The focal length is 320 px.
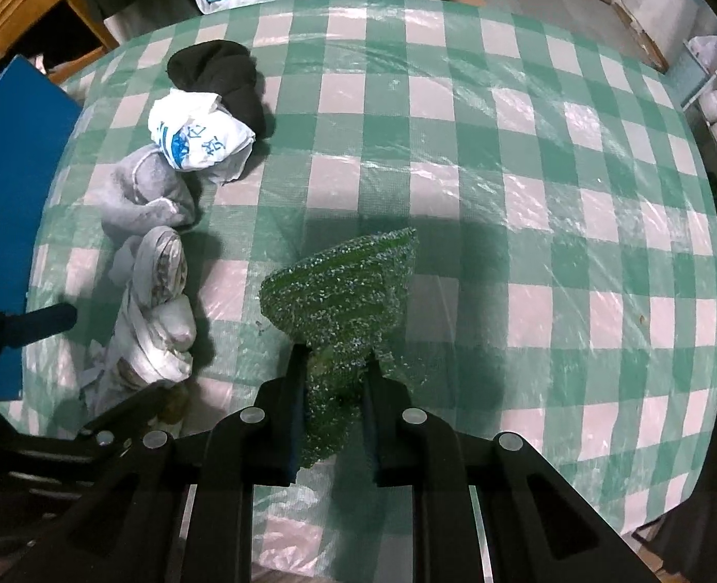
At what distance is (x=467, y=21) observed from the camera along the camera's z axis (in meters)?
0.17

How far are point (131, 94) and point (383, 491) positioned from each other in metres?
0.34

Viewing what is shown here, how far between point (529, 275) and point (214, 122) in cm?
19.5

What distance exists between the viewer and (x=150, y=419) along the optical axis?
115mm

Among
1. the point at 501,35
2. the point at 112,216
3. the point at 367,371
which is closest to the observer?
the point at 367,371

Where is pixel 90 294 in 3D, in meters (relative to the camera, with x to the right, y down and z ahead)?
(-0.187, 0.005, 0.165)

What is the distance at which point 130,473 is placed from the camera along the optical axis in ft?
0.16

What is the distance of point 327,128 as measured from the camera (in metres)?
0.18

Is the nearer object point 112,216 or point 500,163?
point 112,216

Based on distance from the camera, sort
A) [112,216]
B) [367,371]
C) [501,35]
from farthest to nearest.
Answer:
1. [501,35]
2. [112,216]
3. [367,371]

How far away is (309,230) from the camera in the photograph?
6.92 inches

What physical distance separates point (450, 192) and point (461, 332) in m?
0.08

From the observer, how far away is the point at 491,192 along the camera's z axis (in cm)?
17.4

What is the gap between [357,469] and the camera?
0.14 meters

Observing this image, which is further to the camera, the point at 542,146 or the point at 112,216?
the point at 542,146

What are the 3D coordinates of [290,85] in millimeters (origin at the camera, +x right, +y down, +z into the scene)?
(-45, -144, 186)

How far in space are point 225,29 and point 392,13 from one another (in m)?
0.14

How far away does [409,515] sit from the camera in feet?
0.44

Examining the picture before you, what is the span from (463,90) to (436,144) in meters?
0.05

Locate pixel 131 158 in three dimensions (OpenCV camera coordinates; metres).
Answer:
(-0.124, -0.072, 0.132)

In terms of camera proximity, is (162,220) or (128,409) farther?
(162,220)

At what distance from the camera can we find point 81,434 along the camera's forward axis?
8.0 centimetres

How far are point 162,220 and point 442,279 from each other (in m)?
0.16
